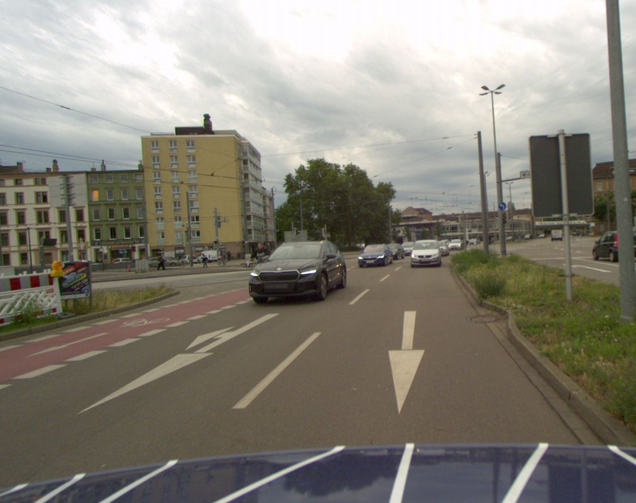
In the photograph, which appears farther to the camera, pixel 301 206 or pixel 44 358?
pixel 301 206

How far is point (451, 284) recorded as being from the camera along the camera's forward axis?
13.7 m

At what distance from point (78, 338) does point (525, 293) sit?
9452 millimetres

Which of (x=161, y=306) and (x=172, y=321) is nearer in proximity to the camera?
(x=172, y=321)

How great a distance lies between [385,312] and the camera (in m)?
9.06

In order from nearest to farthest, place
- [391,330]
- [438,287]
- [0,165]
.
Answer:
1. [391,330]
2. [438,287]
3. [0,165]

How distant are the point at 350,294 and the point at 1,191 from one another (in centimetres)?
8662

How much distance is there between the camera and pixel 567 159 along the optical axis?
21.8 feet

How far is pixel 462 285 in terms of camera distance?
40.7ft

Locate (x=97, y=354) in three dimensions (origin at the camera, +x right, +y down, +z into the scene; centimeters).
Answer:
(-336, 166, 745)

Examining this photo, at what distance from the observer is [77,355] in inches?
295

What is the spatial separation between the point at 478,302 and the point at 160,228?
7673 centimetres

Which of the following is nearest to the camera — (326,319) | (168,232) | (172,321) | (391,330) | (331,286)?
(391,330)

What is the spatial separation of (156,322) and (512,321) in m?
7.85

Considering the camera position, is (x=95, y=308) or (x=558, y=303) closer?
(x=558, y=303)

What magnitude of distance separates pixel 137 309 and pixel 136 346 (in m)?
4.62

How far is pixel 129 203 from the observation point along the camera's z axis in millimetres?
79061

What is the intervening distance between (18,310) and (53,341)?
2.88 m

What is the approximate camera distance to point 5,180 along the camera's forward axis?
80.8 metres

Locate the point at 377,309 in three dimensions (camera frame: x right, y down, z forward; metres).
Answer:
(1.55, 1.40, 9.55)

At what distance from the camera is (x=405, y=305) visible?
32.8 feet

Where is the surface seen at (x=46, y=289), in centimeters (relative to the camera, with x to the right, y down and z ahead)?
(-561, 82, 1027)

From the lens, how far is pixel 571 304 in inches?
263
